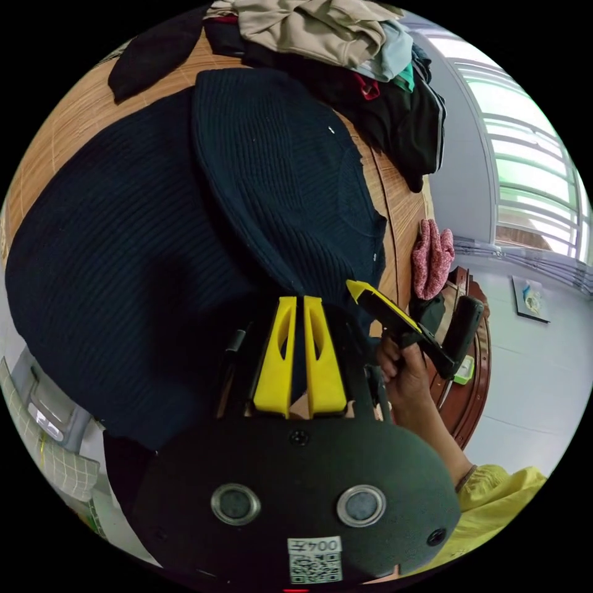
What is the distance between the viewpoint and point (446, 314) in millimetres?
1132

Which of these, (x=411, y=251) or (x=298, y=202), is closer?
(x=298, y=202)

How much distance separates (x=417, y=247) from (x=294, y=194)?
816 millimetres

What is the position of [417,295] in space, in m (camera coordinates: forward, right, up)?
(0.832, 0.659, 0.037)

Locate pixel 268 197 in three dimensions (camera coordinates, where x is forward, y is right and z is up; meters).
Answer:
(0.224, -0.043, 0.151)

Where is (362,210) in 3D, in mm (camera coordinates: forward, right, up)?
(399, 167, 238)

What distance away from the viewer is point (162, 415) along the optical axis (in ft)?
0.56

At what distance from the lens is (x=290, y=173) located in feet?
0.80

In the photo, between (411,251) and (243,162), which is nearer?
(243,162)

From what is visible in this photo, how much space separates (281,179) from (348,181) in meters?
0.20

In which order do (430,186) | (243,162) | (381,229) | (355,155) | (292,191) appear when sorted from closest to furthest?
(243,162) < (292,191) < (355,155) < (381,229) < (430,186)

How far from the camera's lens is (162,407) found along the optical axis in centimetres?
17.2

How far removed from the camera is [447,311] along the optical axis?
114.9 centimetres

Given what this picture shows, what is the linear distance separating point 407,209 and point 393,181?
198 millimetres

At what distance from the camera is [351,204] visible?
1.197 feet

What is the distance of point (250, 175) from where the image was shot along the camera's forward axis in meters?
0.20

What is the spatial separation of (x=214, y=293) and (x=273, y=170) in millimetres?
204

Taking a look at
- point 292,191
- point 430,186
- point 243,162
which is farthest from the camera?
point 430,186

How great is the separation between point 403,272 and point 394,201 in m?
0.32

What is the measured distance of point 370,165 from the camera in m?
0.40

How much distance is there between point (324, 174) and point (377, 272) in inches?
12.12

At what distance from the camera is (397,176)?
53.5cm
